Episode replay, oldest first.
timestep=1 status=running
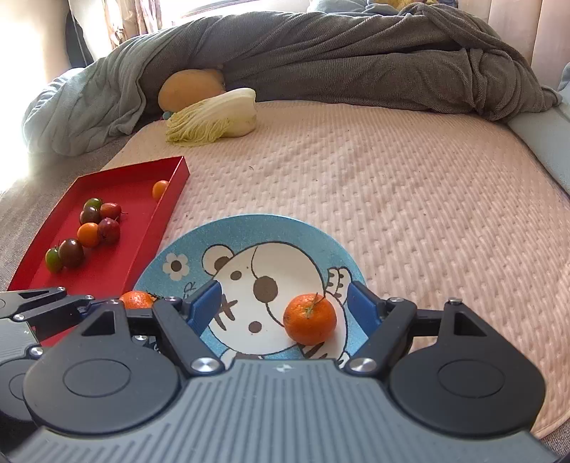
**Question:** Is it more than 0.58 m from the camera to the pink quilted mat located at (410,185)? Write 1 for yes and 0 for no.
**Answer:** 0

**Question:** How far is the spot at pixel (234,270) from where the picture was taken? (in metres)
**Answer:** 0.251 m

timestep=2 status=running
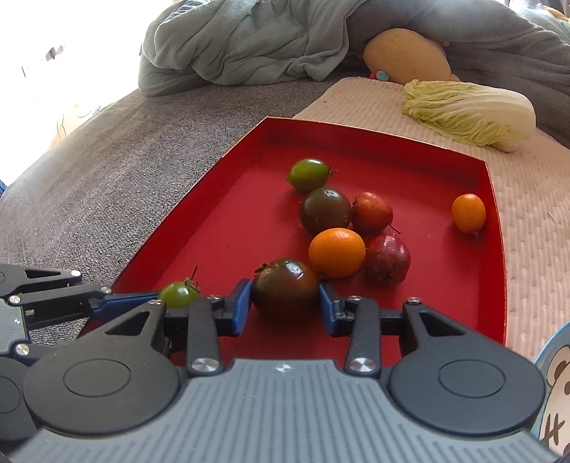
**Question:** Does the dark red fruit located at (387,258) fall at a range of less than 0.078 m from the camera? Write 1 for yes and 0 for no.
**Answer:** 0

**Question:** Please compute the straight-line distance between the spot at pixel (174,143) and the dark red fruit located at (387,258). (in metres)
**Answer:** 0.339 m

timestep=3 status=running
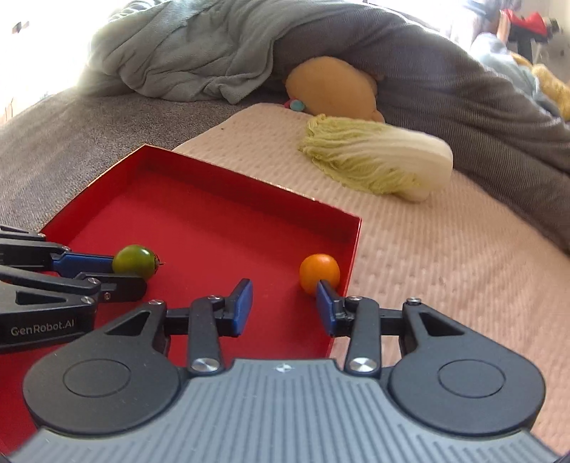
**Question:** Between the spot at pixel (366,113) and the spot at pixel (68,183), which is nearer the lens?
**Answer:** the spot at pixel (68,183)

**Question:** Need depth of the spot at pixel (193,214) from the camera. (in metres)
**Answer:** 0.238 m

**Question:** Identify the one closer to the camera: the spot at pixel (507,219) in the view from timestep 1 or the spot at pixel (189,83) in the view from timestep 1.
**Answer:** the spot at pixel (507,219) in the view from timestep 1

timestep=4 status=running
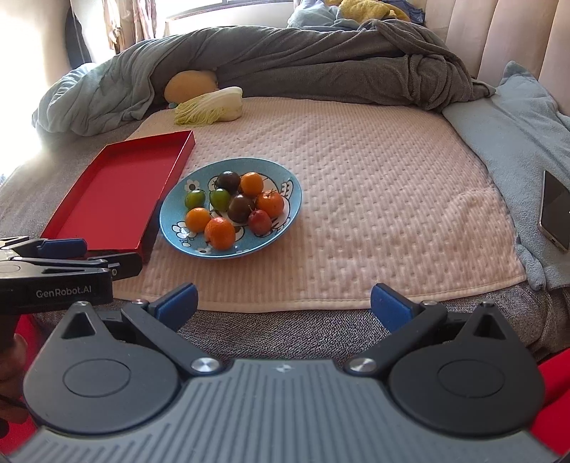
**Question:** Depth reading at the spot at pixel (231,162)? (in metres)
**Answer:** 0.431 m

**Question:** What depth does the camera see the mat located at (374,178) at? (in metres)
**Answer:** 0.415 m

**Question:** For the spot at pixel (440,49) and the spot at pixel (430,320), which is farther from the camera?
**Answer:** the spot at pixel (440,49)

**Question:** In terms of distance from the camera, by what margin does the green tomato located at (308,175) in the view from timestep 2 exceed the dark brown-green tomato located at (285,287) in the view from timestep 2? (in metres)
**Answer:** 0.096 m

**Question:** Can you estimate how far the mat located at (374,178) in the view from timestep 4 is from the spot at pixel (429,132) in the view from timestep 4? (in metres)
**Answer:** 0.260 m

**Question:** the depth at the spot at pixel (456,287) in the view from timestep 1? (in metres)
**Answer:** 0.199 m

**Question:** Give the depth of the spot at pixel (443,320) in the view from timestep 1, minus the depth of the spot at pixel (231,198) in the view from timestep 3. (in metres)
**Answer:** -0.182 m

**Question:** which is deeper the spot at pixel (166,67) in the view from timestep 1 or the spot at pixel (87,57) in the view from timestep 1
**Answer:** the spot at pixel (87,57) in the view from timestep 1

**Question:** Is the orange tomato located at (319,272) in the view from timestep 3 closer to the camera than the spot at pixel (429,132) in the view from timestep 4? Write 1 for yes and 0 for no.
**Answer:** 1

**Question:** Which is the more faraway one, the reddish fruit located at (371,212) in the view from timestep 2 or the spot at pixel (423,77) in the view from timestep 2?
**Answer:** the spot at pixel (423,77) in the view from timestep 2

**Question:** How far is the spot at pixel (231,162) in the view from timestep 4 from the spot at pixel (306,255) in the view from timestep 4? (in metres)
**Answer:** 0.212 m

